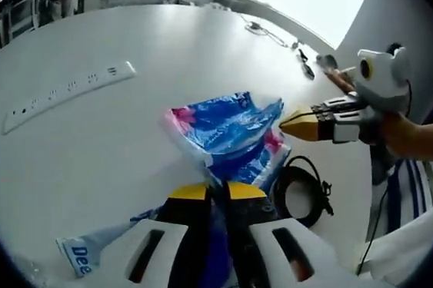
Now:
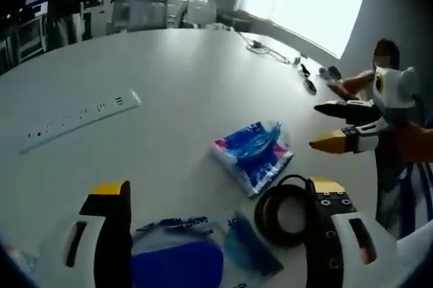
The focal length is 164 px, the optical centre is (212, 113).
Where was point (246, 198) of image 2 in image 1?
hidden
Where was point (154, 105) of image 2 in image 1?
[150, 77]
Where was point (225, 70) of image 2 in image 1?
[224, 46]
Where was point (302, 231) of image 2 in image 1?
[307, 217]
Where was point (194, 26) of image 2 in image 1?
[190, 4]
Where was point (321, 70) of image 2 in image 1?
[317, 57]
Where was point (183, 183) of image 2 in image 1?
[181, 162]
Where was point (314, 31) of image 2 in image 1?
[313, 20]
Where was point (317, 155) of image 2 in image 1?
hidden
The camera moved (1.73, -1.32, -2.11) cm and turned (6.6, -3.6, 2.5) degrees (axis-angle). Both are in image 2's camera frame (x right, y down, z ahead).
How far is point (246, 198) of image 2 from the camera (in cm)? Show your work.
Match in image 1: hidden, so can't triangulate
Depth: about 20.5 cm
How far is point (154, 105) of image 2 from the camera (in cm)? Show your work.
Match in image 1: (150, 77)
Lens distortion: too large to triangulate
Depth: about 31.2 cm
